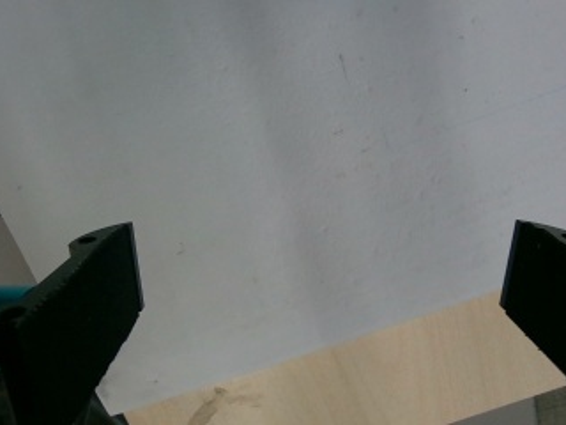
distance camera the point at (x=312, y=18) The point at (x=312, y=18) sits about 0.229 metres away.
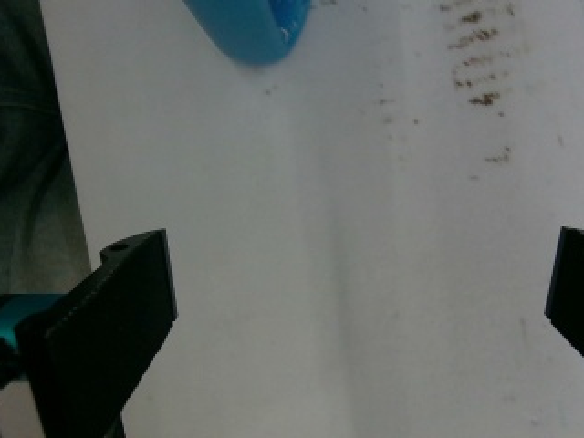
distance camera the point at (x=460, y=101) The point at (x=460, y=101) sits about 0.213 metres away.
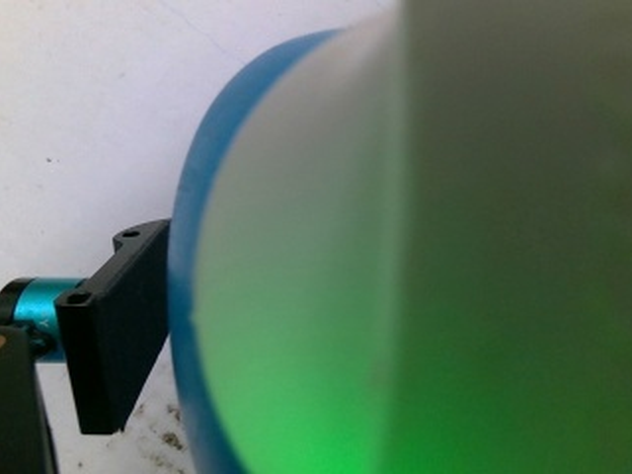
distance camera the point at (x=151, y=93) The point at (x=151, y=93) sits about 0.216 metres away.
